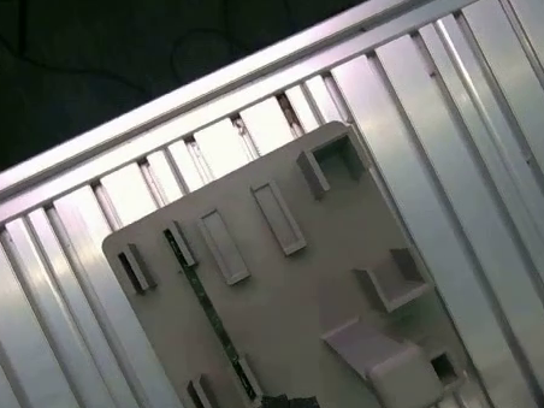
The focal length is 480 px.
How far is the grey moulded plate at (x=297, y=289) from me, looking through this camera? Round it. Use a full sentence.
The distance between the camera and the grey moulded plate at (x=297, y=289) comes out to 36 cm.

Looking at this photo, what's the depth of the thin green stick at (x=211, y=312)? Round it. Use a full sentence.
The thin green stick at (x=211, y=312) is at a depth of 34 cm.

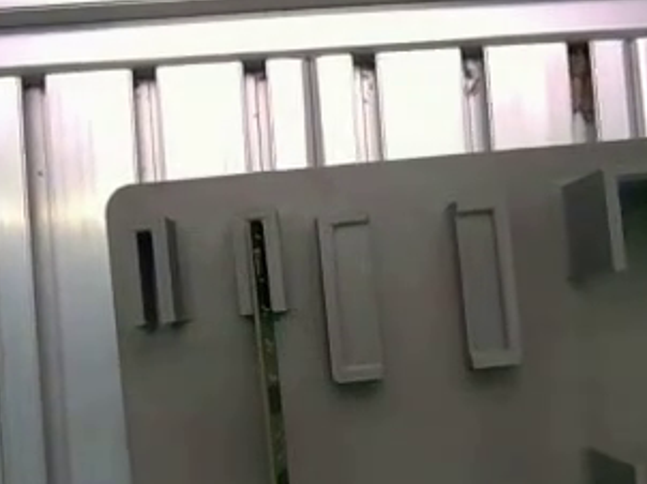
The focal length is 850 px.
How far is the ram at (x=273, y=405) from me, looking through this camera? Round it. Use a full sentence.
The distance between the camera and the ram at (x=273, y=405) comes out to 29 cm.

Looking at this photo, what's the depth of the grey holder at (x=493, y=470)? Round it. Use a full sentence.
The grey holder at (x=493, y=470) is at a depth of 29 cm.

